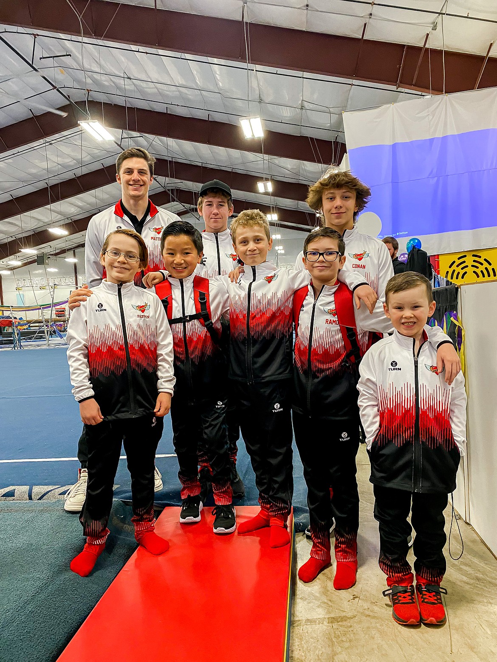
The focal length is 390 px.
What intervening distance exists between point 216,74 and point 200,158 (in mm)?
5500

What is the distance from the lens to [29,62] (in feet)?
24.9

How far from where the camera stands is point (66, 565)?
6.10 ft

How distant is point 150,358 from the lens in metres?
1.90

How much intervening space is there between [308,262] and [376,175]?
4.12m

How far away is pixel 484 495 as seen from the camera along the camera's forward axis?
2.05m

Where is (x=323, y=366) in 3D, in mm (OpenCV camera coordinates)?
(352, 164, 1814)

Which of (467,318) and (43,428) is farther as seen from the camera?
(43,428)

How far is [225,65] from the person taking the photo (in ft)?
21.9

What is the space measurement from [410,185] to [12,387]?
7012 millimetres

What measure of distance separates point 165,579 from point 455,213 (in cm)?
526

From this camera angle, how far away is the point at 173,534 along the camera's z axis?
2059 millimetres

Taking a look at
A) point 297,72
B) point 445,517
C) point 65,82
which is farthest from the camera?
point 65,82

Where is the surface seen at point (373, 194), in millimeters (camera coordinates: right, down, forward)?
(1700, -1856, 5281)

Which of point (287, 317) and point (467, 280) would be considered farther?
point (467, 280)

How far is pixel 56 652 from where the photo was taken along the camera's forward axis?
1446mm

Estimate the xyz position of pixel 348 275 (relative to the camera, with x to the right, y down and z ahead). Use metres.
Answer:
(0.48, -0.26, 1.85)

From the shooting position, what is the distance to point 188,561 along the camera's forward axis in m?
1.82

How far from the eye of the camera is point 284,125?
8.96 m

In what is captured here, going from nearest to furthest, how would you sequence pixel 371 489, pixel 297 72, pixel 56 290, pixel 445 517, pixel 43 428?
pixel 445 517 → pixel 371 489 → pixel 43 428 → pixel 297 72 → pixel 56 290

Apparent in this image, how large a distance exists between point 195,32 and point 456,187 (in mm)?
4354

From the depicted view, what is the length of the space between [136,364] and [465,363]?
5.99ft

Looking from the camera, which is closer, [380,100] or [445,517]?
[445,517]
